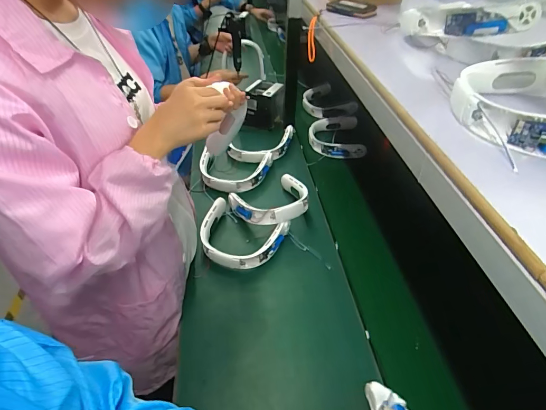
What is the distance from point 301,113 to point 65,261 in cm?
109.5

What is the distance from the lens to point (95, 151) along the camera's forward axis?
47.4 centimetres

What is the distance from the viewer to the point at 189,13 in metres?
1.74

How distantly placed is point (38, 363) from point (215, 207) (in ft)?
2.33

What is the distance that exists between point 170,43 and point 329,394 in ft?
4.37

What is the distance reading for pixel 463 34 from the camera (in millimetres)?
582

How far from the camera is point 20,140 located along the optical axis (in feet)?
1.23

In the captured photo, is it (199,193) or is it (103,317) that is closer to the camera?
(103,317)

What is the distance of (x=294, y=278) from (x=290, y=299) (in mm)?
62

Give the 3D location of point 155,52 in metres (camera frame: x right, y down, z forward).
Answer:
(-0.444, -0.575, 1.297)

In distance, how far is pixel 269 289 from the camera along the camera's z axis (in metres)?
0.82

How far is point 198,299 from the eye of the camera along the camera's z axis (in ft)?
2.61

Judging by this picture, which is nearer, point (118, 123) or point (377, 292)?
point (118, 123)

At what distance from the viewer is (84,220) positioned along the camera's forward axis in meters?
0.44

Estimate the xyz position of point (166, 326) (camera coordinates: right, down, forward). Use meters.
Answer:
(-0.227, 0.259, 0.732)

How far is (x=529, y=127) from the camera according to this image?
38.3cm

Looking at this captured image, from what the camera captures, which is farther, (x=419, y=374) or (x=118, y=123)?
(x=419, y=374)

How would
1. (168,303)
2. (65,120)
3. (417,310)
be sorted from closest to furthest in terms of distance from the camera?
(65,120), (168,303), (417,310)

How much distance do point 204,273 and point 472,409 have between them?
606 millimetres

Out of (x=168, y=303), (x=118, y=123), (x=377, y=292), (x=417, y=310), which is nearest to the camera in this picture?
(x=118, y=123)

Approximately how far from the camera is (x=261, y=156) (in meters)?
1.15

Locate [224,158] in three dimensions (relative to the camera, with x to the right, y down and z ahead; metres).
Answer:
(-0.165, -0.159, 1.170)

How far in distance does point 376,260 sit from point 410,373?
30.3 centimetres
